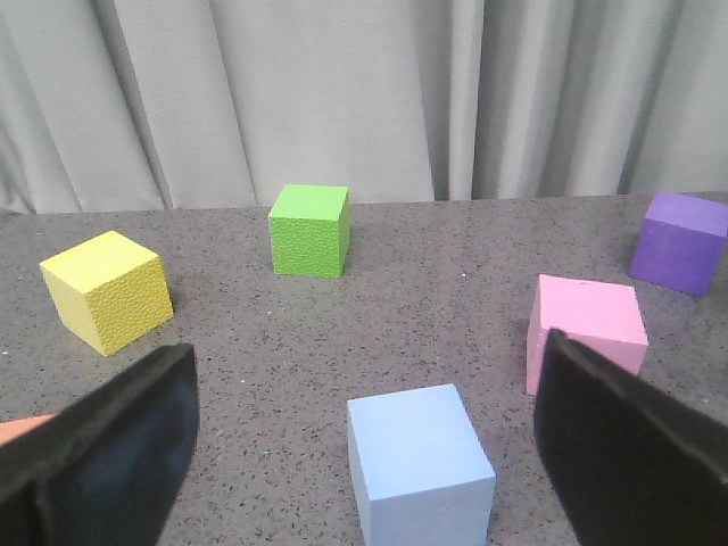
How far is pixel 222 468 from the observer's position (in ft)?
1.10

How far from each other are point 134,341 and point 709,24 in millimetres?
605

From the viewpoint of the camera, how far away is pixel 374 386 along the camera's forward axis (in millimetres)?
389

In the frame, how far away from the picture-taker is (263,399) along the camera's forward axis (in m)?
0.38

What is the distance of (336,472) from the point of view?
0.33 m

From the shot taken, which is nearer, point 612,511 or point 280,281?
point 612,511

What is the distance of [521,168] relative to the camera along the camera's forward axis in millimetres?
620

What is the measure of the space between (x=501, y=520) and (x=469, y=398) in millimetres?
86

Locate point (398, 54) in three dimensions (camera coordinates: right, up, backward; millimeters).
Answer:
(32, 184, -531)

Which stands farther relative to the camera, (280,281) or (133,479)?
(280,281)

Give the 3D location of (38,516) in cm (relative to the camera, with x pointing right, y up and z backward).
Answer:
(-3.6, -2.9, -6.1)

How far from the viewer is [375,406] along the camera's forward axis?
299 millimetres

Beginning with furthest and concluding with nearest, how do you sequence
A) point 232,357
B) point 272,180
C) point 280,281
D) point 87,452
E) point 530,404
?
point 272,180
point 280,281
point 232,357
point 530,404
point 87,452

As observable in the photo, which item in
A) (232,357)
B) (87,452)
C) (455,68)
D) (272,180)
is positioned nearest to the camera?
(87,452)

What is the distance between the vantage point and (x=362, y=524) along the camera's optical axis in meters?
0.30

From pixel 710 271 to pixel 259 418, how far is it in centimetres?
37.0

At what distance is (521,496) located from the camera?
319 millimetres

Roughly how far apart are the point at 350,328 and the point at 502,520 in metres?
0.18

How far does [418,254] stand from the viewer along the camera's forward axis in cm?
52.9

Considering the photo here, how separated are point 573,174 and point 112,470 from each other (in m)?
0.63

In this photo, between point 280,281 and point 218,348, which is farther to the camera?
point 280,281

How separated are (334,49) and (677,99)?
0.37 meters

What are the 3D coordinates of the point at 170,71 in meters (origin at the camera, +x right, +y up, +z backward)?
(-0.178, 0.161, -0.513)
